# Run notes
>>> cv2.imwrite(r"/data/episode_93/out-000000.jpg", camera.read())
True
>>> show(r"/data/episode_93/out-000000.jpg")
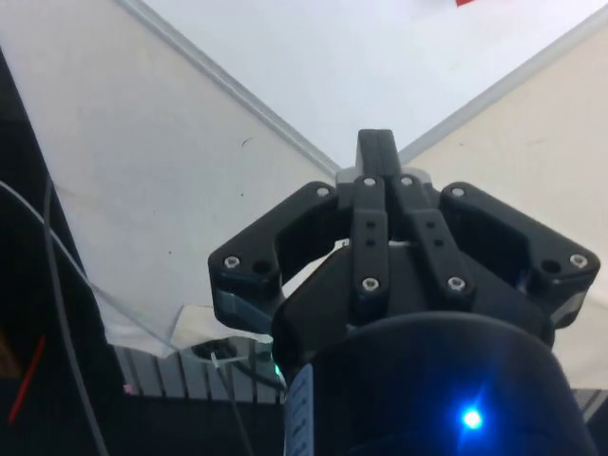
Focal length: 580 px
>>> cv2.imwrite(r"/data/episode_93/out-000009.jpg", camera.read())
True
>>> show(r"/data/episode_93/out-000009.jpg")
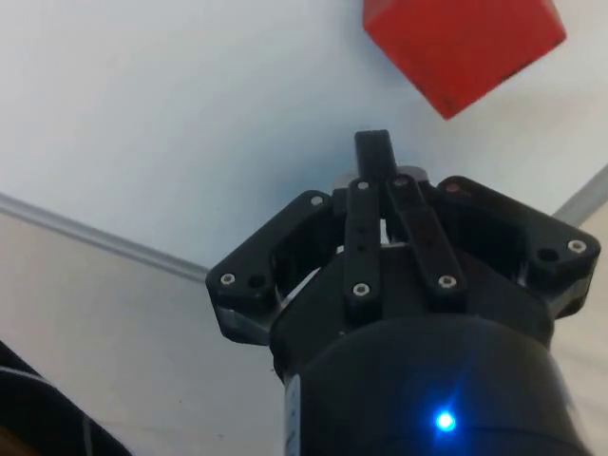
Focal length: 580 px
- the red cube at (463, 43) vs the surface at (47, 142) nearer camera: red cube at (463, 43)
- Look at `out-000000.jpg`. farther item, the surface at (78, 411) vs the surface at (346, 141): surface at (78, 411)
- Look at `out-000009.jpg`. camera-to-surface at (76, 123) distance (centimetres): 31.4
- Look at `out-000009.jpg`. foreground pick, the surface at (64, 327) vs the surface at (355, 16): surface at (355, 16)
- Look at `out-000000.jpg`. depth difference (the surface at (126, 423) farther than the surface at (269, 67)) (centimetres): 48.0
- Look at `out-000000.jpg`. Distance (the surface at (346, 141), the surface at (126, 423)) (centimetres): 69.7
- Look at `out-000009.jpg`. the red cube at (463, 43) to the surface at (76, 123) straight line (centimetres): 20.9
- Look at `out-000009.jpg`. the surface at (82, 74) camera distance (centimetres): 29.1
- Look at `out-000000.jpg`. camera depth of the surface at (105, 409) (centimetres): 102.8
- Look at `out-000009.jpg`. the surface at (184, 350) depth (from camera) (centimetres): 48.3
